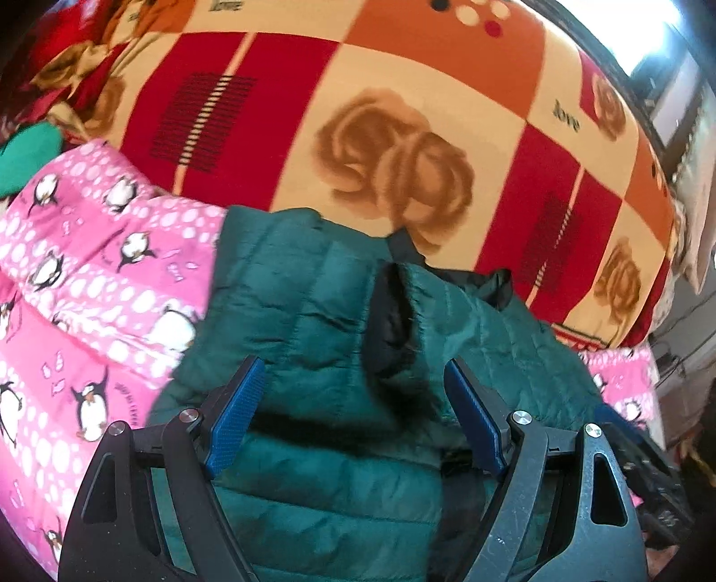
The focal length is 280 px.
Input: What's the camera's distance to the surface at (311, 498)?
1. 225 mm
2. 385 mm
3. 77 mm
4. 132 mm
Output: 4
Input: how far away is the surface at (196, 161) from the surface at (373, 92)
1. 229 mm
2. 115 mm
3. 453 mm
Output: 1
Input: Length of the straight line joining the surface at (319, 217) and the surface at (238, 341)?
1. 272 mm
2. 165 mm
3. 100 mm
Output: 2
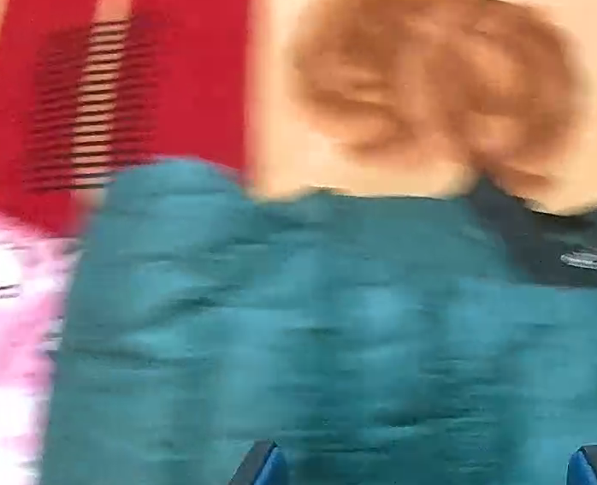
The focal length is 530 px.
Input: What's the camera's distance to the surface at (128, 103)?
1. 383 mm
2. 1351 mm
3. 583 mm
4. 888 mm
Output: 1
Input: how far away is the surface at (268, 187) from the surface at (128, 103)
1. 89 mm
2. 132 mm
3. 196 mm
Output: 2
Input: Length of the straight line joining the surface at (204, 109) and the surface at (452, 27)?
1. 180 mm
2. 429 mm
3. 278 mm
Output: 1
